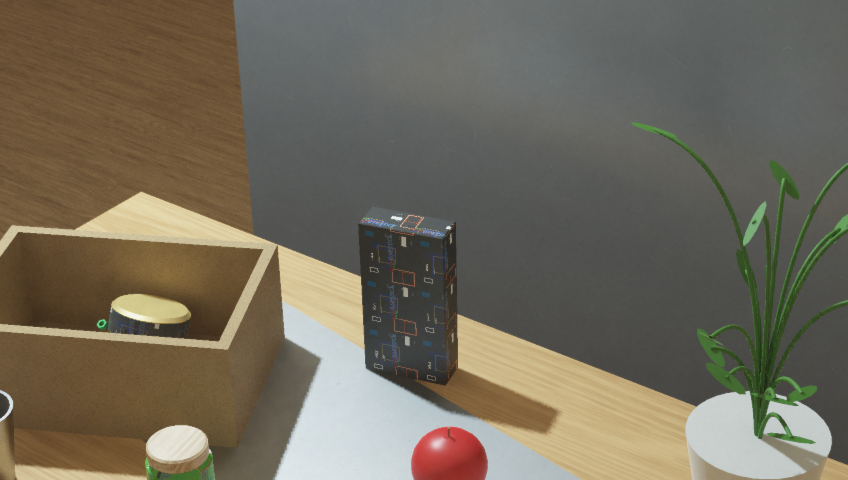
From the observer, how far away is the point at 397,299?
178.0 centimetres

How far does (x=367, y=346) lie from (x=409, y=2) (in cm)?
46.2

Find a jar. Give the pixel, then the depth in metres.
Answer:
[179,455], 1.550 metres

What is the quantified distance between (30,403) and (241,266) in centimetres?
26.5

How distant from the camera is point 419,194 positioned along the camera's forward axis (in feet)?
7.18

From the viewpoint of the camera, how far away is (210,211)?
3891 mm

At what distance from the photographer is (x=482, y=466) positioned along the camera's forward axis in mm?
1625

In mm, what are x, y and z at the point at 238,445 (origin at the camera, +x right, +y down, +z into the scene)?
(-187, 207, 1733)

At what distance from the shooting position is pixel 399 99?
7.013 feet

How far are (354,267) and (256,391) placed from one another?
0.55 meters

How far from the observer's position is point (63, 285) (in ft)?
6.23

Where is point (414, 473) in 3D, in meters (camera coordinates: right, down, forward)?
(-0.009, 0.221, 1.630)

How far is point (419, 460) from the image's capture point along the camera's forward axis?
63.89 inches

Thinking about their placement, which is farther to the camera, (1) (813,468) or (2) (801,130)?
(2) (801,130)

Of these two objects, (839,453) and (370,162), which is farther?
(370,162)

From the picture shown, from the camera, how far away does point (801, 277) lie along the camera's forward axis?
1.48 meters

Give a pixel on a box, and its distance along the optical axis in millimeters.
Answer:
(409, 294), 1770 millimeters

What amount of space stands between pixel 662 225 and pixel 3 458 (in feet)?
2.56

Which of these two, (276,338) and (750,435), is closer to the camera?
(750,435)
